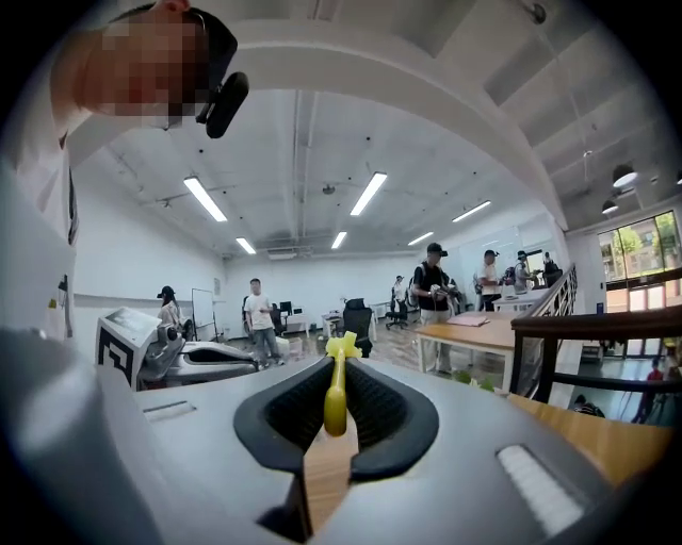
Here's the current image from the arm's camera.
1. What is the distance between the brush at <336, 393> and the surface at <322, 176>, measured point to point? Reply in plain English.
I'd say 3.61 m.
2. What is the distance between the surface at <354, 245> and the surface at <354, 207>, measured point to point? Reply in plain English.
I'd say 3.13 m.
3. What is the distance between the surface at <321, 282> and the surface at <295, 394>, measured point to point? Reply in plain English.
I'd say 5.94 m.
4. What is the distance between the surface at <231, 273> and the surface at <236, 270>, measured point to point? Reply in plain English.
I'd say 0.19 m.
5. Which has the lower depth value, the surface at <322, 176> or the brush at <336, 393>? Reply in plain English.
That would be the brush at <336, 393>.
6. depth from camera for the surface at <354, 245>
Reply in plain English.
The depth is 6.11 m.
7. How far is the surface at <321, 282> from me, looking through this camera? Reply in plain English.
The camera is 5.97 m from the surface at <321, 282>.
